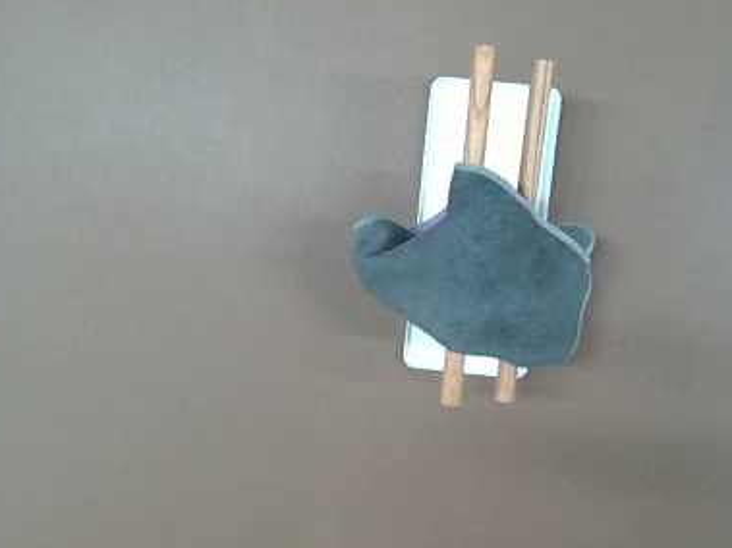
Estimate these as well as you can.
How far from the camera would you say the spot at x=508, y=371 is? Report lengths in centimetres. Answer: 53.5 centimetres
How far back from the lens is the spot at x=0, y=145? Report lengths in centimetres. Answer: 66.9 centimetres
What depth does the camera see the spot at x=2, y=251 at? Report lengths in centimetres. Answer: 67.5 centimetres
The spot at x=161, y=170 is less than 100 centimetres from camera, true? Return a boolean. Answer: true
